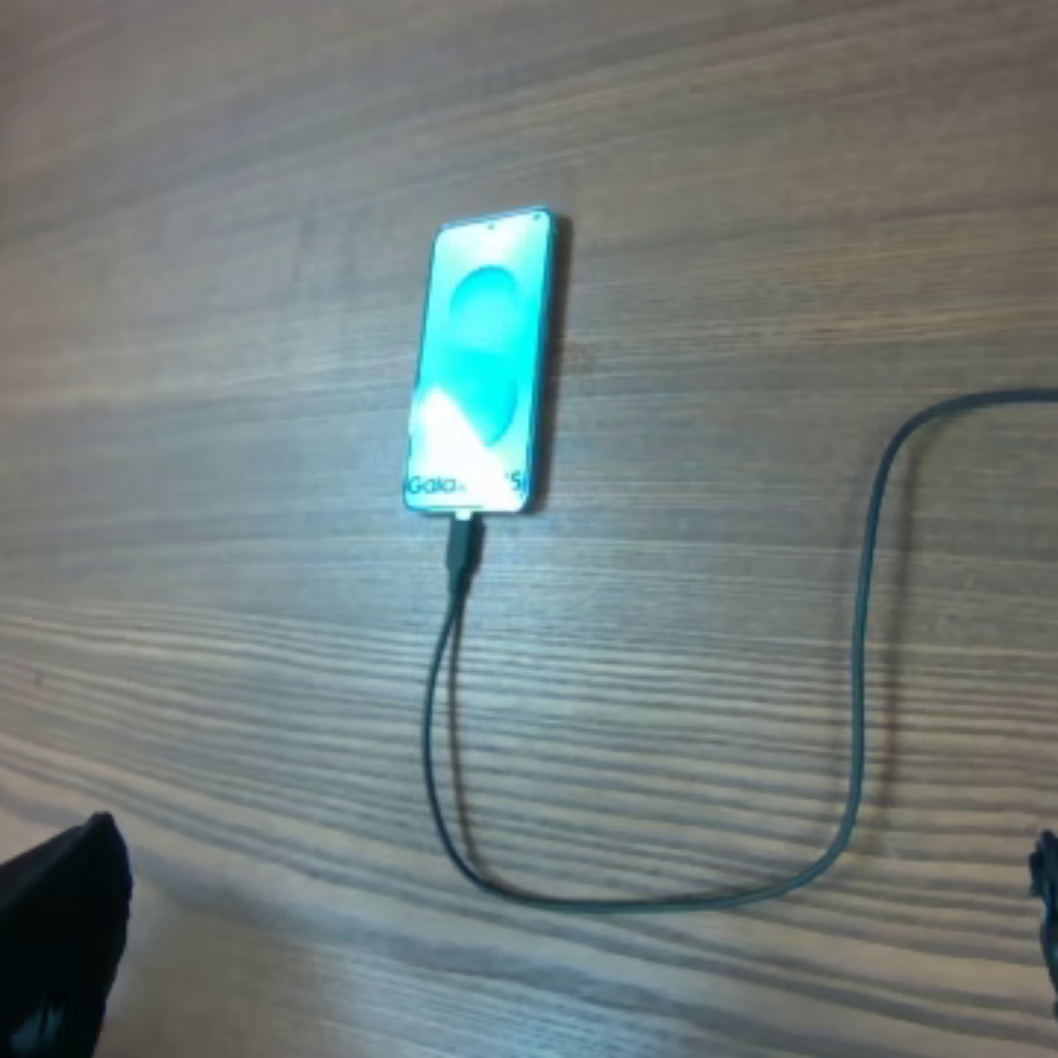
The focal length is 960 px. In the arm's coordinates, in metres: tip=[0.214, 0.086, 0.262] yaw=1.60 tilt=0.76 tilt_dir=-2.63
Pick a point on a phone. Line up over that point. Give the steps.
Phone: pixel (489, 280)
Where the gripper would land: (903, 784)
Offset right in the picture: about -0.173 m
Offset up in the picture: about 0.228 m
Picture right, in the arm's axes = (cos(yaw), sin(yaw)) = (cos(1.60), sin(1.60)) = (-0.029, 1.000)
Picture up, in the arm's axes = (-sin(yaw), cos(yaw)) = (-1.000, -0.029)
Move = offset right * picture right + offset up * picture up = -0.173 * (-0.029, 1.000) + 0.228 * (-1.000, -0.029) = (-0.223, -0.180) m
Goal = tip + move = (0.214, 0.086) + (-0.223, -0.180) = (-0.009, -0.094) m
Distance to move = sqrt((-0.223)^2 + (-0.180)^2) = 0.287 m
Lined up to begin with (within 0.02 m)? 0.287 >= 0.02, so no
